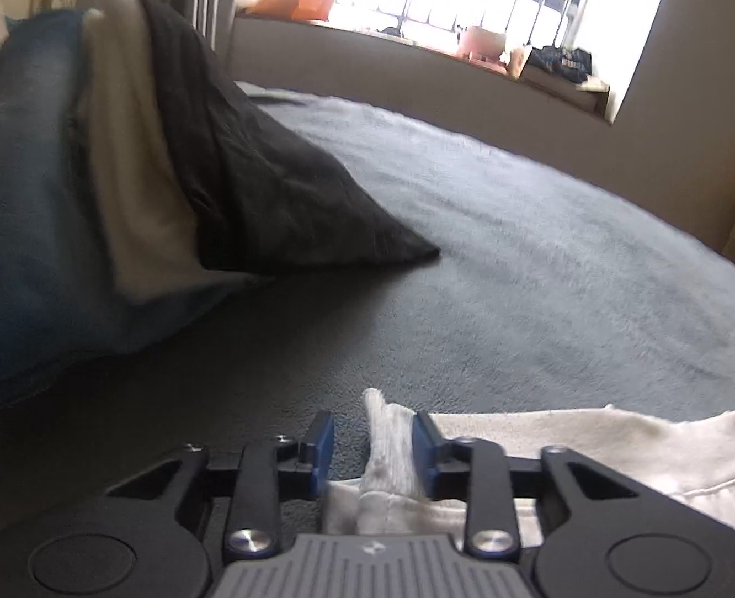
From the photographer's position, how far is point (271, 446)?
0.100m

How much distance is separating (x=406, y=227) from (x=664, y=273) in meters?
0.427

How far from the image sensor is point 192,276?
198 millimetres

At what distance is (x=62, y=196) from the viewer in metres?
0.151

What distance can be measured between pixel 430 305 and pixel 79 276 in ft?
0.739

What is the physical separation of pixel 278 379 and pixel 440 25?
220.6 centimetres

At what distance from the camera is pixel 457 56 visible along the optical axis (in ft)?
4.169

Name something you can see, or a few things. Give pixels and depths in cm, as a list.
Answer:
- grey blanket (563, 279): 38.1 cm
- white garment (618, 444): 19.6 cm

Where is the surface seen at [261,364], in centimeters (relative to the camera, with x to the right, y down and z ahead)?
(-5.7, 3.5, 21.6)

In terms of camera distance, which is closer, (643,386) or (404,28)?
(643,386)

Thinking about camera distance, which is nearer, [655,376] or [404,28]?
[655,376]

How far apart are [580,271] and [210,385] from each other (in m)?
0.386

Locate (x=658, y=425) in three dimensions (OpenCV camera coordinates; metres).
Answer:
(0.189, 0.079, 0.210)

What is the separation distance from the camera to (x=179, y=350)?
20.7cm

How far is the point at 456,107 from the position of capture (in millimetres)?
1359

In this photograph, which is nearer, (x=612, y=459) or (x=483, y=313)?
(x=612, y=459)

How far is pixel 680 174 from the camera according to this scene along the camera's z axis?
126.7 cm

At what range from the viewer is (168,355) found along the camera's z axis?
0.203 meters
